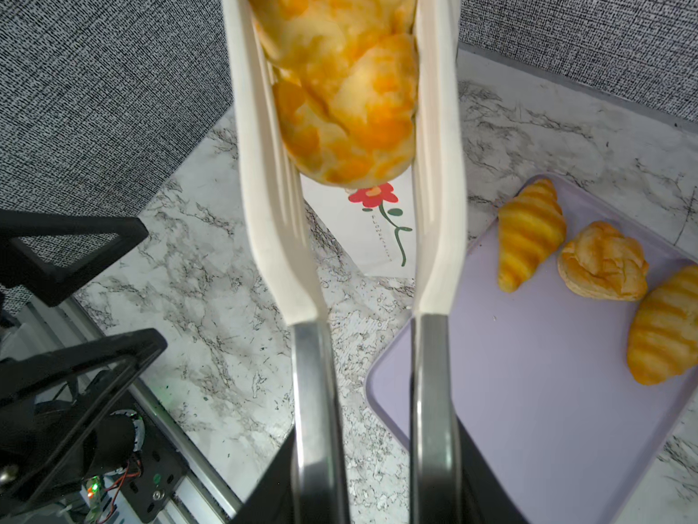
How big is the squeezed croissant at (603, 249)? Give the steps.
True span ≈ 8.4 cm
Opposite edges: (601, 298), (605, 222)
Span in pixels = √((605 - 601)² + (298 - 222)²) = 76 px
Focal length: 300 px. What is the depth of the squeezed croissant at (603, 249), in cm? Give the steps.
Depth = focal length × true span / span in pixels = 300 × 8.4 / 76 = 33.2 cm
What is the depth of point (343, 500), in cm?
6.3
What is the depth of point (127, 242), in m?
0.205
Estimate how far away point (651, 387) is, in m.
0.327
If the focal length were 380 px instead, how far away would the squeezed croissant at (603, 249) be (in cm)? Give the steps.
Depth = focal length × true span / span in pixels = 380 × 8.4 / 76 = 42.0 cm
